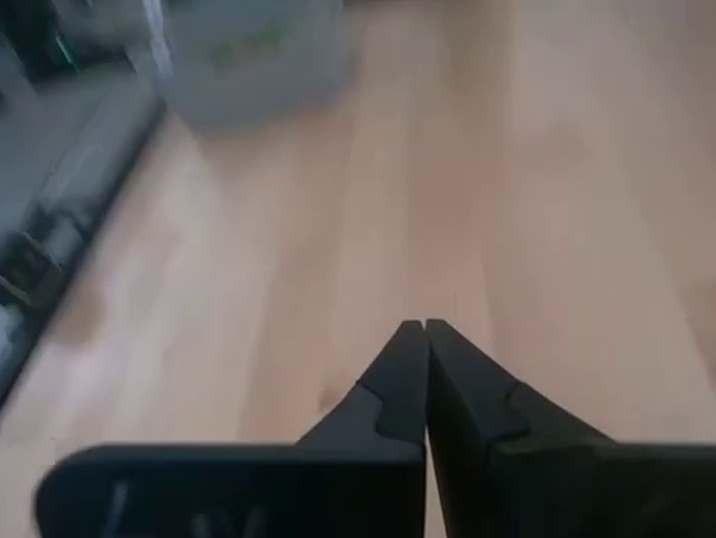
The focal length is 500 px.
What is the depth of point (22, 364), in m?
0.36
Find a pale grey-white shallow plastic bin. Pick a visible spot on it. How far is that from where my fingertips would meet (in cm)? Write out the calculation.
Where the fingertips would meet: at (420, 360), depth ≈ 10.9 cm
Pale grey-white shallow plastic bin: at (252, 61), depth ≈ 44.3 cm
Ahead = object depth - fingertip depth = 44.3 - 10.9 = 33.4 cm
Right of the fingertips ≈ -11.6 cm
Down from the fingertips ≈ -20.7 cm
Total distance = √(ahead² + right² + down²) = √(33.4² + (-11.6)² + (-20.7)²) = 41.0 cm
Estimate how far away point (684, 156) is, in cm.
29.9
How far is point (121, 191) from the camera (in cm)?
47.4
